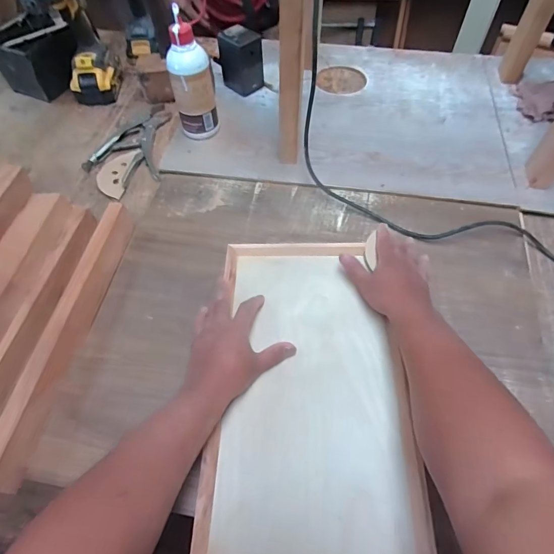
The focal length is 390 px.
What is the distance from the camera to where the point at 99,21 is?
1808mm

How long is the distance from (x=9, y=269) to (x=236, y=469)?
39.5cm

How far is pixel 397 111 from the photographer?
78.5 cm

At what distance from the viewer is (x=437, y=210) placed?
0.647m

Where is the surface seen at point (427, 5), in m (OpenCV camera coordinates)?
(0.639, -1.150, 1.673)

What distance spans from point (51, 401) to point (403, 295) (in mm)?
449

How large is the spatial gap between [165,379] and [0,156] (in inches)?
23.46

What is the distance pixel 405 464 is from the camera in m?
0.428

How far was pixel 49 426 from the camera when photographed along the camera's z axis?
0.489 m

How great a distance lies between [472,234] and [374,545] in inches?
17.03

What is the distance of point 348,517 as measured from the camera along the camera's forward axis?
0.413 m

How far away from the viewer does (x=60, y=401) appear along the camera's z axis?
50.0 centimetres

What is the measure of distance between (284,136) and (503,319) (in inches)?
16.78

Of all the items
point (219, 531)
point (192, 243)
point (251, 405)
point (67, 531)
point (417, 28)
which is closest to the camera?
point (67, 531)

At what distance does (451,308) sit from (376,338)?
0.122 metres

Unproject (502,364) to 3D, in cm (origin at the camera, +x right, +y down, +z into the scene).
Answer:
(28.8, 11.1, 50.3)

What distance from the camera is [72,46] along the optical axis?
831 millimetres

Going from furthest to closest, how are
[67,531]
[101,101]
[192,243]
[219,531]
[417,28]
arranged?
[417,28], [101,101], [192,243], [219,531], [67,531]

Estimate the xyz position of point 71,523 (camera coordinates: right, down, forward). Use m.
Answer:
(-0.147, 0.177, 0.283)

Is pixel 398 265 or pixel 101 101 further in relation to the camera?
pixel 101 101

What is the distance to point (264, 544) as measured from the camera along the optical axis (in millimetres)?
405

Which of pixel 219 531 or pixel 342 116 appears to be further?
pixel 342 116

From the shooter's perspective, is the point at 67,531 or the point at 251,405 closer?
the point at 67,531
